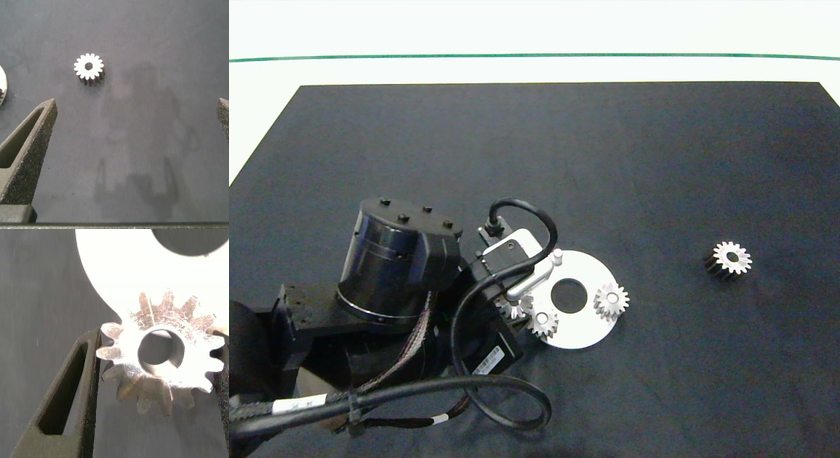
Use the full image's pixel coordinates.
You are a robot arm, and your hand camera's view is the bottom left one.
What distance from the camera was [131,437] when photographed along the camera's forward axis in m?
0.196

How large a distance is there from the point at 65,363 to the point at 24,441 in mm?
31

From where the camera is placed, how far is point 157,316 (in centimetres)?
10.3

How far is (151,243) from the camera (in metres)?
0.189

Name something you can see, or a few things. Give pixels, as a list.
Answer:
- smaller gear [157, 353]

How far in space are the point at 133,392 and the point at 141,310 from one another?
2.7 cm

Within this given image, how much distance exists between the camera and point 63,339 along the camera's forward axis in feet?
0.670

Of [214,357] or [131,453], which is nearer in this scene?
[214,357]

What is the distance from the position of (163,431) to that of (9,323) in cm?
12.1

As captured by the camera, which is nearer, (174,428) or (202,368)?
(202,368)

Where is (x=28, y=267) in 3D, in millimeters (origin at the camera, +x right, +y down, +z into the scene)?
(-55, -49, 209)

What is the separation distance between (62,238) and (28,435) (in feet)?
0.517

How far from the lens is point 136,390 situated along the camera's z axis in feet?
0.347

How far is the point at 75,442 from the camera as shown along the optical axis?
2.89 inches

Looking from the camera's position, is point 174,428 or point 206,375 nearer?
point 206,375

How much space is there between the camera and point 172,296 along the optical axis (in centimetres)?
10.2

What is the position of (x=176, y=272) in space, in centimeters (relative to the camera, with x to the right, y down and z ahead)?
(3.7, -4.1, 18.5)

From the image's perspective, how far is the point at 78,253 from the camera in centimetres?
20.3
